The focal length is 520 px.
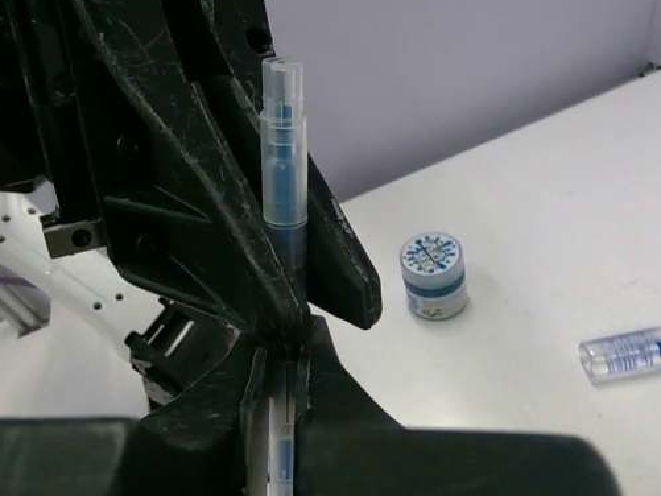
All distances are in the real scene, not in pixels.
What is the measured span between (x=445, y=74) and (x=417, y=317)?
0.362 metres

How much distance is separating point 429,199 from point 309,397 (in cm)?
63.2

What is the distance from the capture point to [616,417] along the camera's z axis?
0.437 m

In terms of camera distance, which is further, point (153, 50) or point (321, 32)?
point (321, 32)

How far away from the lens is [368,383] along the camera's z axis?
20.52 inches

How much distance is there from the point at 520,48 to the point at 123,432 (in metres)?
0.815

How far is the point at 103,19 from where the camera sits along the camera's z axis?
0.118 metres

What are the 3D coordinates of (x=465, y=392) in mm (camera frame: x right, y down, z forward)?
(126, 136, 488)

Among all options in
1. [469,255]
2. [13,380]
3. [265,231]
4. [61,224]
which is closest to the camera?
[265,231]

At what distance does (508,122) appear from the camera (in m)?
0.812

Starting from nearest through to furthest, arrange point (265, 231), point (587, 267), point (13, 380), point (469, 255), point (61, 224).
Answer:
point (265, 231), point (61, 224), point (587, 267), point (469, 255), point (13, 380)

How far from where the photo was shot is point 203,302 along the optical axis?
135 mm

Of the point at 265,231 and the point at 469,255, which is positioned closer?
the point at 265,231

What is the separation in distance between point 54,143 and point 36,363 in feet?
2.066

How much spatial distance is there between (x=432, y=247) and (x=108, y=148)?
428mm

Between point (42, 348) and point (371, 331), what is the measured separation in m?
0.453

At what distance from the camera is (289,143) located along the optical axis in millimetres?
104

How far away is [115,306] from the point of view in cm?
43.3

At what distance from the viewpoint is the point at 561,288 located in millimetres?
543

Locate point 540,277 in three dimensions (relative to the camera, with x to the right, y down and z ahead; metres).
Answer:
(0.223, 0.032, 0.560)

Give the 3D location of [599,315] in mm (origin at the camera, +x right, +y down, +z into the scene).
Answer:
(261, 66, 509)

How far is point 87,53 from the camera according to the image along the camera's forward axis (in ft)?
0.435

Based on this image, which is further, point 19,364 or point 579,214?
point 19,364
